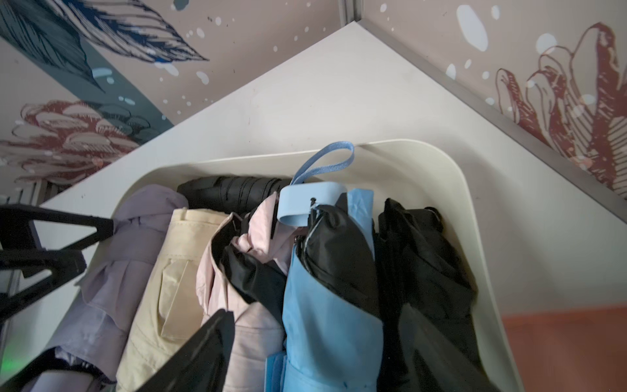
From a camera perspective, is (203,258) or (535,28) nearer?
(203,258)

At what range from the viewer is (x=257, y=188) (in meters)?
0.24

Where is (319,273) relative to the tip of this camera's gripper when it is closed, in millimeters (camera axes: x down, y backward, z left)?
(-8, -30, -2)

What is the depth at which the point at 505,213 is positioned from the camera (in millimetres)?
233

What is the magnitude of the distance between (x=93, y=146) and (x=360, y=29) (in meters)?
0.59

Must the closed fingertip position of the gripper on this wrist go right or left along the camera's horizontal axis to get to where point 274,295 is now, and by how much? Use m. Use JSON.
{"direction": "left", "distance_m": 0.027}

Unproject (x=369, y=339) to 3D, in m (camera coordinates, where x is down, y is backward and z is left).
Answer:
(0.073, -0.118, -0.029)

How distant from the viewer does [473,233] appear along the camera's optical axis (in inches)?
6.28

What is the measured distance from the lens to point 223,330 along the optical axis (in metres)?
0.09

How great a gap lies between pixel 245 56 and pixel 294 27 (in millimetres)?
120

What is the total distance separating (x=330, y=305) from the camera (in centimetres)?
11.9

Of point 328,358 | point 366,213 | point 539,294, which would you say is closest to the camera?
point 328,358

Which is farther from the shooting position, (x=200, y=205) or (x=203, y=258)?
(x=200, y=205)

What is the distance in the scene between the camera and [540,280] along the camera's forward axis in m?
0.20

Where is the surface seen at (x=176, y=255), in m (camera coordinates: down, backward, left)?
(0.048, -0.183, 0.115)

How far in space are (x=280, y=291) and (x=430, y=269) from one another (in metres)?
0.10

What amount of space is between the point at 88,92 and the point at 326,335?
55.0 cm

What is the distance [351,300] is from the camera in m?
0.12

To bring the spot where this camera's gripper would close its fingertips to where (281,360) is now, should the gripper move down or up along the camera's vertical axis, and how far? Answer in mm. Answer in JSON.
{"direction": "down", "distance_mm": 48}

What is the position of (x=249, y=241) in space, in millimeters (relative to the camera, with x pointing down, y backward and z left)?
(34, -166, 49)

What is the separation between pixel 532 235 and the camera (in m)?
0.22

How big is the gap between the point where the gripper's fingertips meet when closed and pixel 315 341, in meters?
0.03

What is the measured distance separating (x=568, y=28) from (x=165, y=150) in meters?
0.57

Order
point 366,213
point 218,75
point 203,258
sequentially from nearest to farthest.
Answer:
1. point 366,213
2. point 203,258
3. point 218,75

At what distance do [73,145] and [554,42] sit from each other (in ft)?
2.52

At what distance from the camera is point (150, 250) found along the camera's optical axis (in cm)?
20.3

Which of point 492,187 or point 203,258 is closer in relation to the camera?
point 203,258
